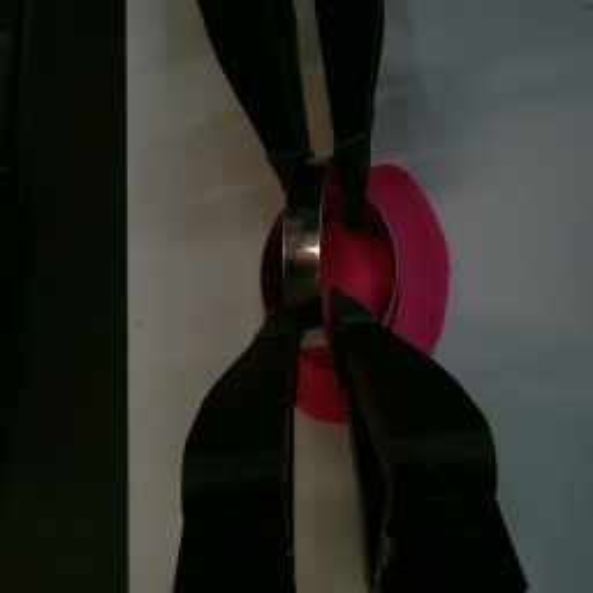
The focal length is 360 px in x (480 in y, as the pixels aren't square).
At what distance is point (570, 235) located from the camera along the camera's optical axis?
0.137m

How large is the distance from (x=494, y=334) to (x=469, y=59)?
3.41 inches

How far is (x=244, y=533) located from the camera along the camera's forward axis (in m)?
0.068

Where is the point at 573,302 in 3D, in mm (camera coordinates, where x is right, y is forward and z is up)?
(105, 135, -2)

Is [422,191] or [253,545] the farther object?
[422,191]

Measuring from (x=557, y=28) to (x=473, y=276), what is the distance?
8.2 cm

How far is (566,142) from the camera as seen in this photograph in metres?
0.140

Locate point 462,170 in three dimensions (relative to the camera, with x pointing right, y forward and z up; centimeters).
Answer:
(6.9, 14.8, 3.9)

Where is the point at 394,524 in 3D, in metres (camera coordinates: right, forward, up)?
(0.020, 0.073, -0.035)

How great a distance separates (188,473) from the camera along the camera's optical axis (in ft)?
0.232

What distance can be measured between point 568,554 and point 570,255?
0.082 meters

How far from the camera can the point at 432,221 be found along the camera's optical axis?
0.148 m

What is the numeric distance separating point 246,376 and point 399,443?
1.69 inches

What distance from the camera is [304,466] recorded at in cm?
15.4

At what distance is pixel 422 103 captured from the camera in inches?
6.03

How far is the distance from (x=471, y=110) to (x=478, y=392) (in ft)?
0.283

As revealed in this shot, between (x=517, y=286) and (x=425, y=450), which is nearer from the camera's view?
(x=425, y=450)

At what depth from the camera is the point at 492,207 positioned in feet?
0.474

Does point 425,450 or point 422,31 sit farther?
point 422,31

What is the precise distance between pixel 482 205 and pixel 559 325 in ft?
0.146

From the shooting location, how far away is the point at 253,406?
3.32 inches
